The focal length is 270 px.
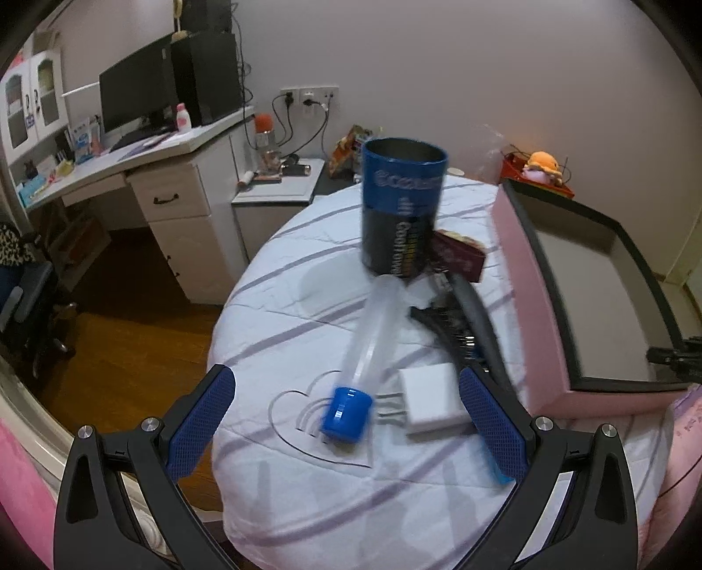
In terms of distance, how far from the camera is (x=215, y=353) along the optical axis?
0.194 meters

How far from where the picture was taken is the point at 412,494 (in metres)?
0.120

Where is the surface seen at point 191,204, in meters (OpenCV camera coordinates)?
(-0.497, -0.271, 0.745)

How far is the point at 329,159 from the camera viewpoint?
1.142 metres

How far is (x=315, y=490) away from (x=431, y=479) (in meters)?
0.069

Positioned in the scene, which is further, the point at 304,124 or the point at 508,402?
the point at 304,124

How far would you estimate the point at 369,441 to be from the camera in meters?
0.145

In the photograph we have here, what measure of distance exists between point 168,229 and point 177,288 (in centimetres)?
49.1

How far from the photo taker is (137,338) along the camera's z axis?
0.990 meters

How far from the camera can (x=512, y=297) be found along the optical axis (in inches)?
9.03

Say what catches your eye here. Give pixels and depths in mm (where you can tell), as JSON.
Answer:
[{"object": "white charger", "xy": [427, 401], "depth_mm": 144}, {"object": "upright blue-and-black can", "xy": [400, 205], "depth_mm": 186}, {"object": "blue-capped clear tube", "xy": [364, 352]}, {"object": "dark red packet", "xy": [461, 259], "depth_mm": 218}]

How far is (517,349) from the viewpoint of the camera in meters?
0.190

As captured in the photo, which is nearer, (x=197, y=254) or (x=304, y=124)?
(x=197, y=254)

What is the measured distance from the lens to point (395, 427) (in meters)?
0.151

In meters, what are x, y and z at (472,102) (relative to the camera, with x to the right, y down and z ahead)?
(0.543, -0.789, 0.852)

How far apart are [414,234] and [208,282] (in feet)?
3.367

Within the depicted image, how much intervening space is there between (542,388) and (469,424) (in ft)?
0.189

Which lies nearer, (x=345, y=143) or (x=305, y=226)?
(x=305, y=226)
